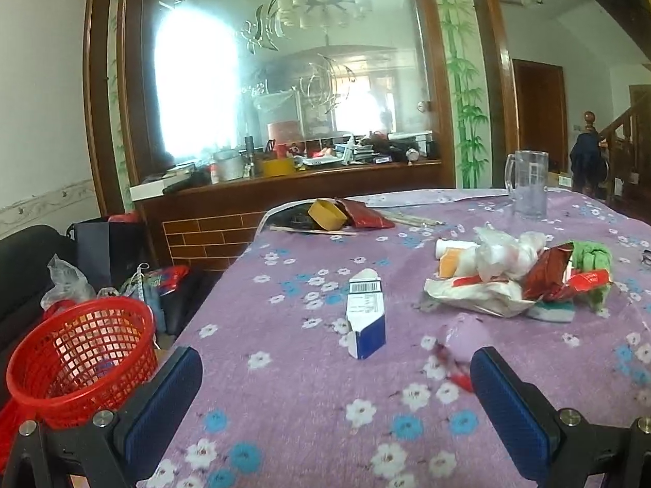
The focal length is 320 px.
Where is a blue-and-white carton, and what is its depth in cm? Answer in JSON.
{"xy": [366, 320], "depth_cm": 27.2}
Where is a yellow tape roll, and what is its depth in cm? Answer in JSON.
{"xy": [327, 214], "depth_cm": 61.6}
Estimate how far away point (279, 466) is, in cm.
17.1
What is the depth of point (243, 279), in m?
0.452
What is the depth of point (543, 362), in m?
0.224
